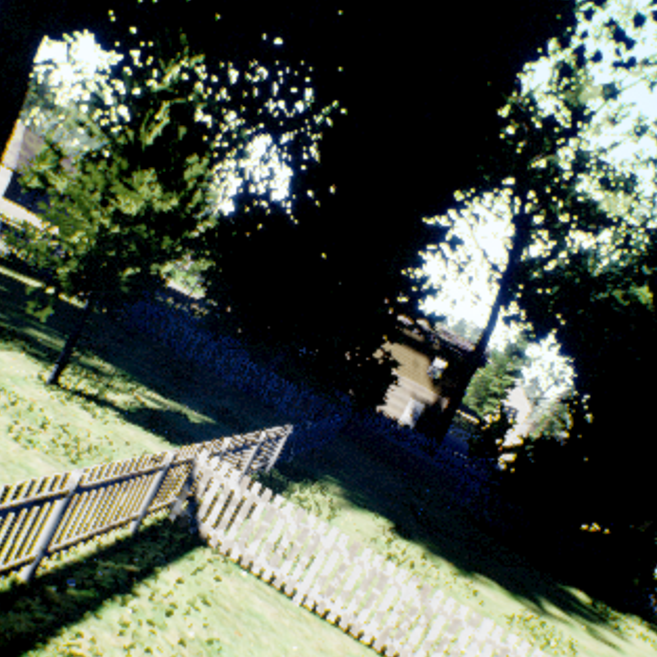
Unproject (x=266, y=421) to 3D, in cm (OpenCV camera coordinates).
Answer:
(-250, 379, 2624)

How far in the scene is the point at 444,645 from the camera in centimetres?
934

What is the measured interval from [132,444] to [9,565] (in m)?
6.91

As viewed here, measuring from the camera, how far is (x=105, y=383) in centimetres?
1812

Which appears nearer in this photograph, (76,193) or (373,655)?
(373,655)

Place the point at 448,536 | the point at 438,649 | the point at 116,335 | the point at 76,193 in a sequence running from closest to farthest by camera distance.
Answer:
the point at 438,649
the point at 76,193
the point at 448,536
the point at 116,335

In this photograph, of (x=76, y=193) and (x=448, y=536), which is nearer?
(x=76, y=193)

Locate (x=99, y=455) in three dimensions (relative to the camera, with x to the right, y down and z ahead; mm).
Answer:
(-4084, 2279, 11513)

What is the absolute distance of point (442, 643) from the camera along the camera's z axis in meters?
9.34

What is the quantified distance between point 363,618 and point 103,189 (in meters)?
9.49

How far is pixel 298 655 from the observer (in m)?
8.26

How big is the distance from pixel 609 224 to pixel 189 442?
3390 centimetres

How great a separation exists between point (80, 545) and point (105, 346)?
50.5 feet

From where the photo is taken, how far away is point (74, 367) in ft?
58.6

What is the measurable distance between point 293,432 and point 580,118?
2867cm

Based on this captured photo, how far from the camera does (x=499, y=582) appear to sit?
1797 centimetres

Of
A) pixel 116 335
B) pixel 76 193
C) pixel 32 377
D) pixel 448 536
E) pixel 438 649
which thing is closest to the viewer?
pixel 438 649

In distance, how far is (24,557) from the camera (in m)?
6.60

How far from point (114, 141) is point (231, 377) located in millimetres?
14683

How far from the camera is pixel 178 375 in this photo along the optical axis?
25.4m

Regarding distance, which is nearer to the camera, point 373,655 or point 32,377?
point 373,655

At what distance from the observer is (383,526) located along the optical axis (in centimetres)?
1698

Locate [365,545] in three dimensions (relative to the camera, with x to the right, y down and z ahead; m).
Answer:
(0.80, 4.94, 14.80)
